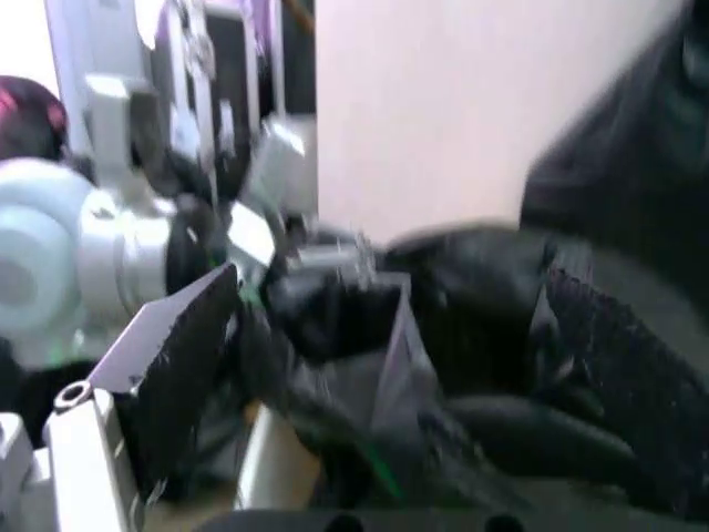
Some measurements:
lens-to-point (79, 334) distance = 24.4 cm
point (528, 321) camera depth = 20.1 cm
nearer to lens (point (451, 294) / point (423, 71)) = point (451, 294)
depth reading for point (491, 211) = 48.5 cm
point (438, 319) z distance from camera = 23.3 cm
